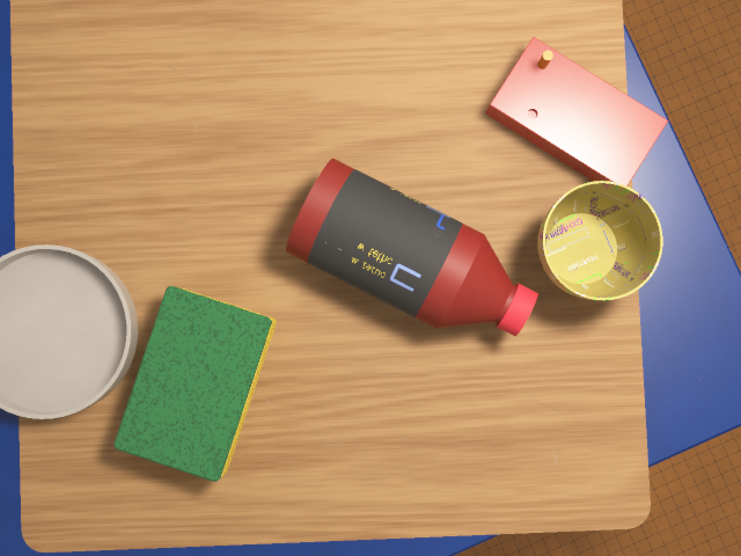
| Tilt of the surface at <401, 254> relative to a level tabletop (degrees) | 7 |
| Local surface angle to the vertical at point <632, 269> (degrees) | 12 |
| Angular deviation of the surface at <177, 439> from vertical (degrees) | 90 |
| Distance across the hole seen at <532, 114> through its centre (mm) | 7 |
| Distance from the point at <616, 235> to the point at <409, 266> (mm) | 149 |
